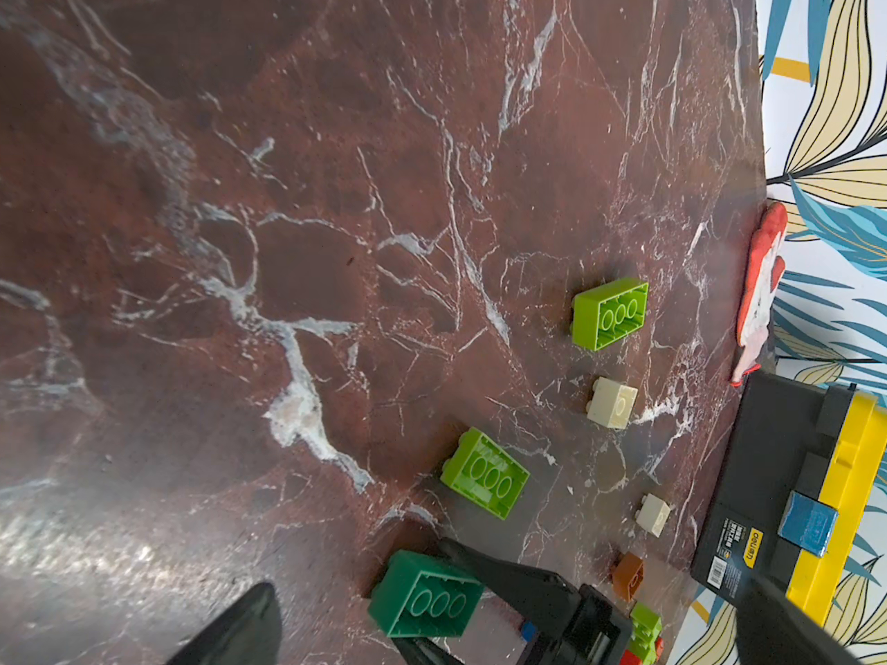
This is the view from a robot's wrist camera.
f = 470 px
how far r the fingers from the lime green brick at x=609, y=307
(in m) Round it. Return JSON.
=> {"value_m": 0.24}
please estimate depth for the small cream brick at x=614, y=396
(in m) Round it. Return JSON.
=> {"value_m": 0.35}
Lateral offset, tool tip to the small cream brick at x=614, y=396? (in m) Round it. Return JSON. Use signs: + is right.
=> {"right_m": 0.08}
